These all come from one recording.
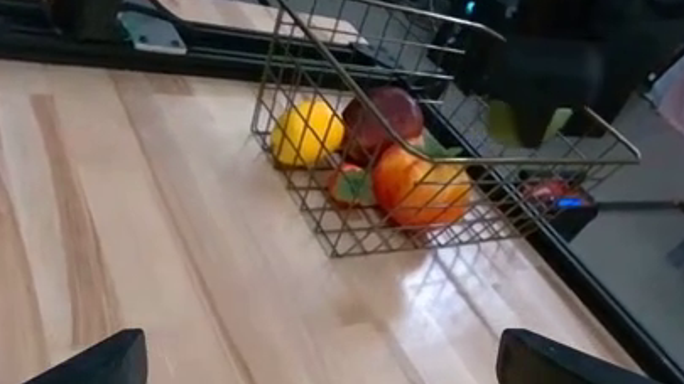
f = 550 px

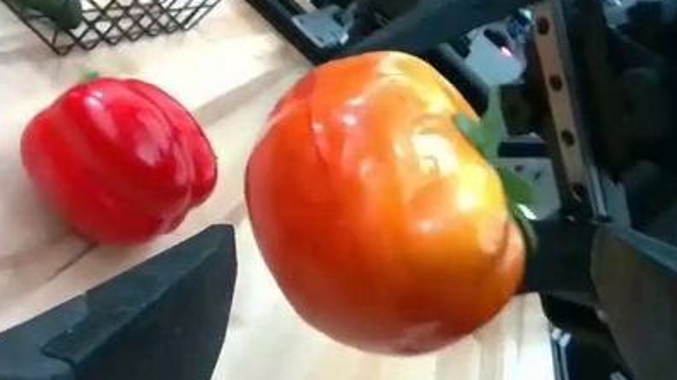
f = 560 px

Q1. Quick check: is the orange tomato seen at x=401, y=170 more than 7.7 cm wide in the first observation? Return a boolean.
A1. false

